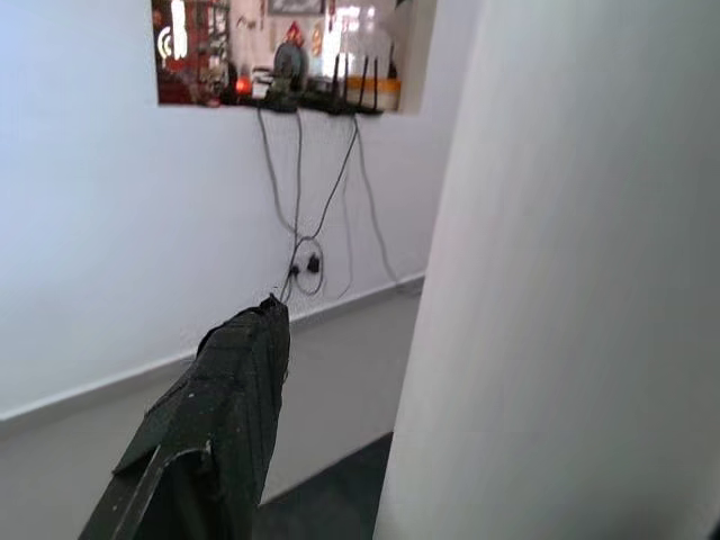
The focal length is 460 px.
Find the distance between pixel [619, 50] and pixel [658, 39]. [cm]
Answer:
0.5 cm
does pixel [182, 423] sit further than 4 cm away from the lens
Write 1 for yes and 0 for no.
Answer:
1
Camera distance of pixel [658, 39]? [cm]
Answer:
6.5 cm
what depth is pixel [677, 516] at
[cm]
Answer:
6.1 cm
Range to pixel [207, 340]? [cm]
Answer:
8.8 cm
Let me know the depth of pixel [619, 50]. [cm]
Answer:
6.7 cm
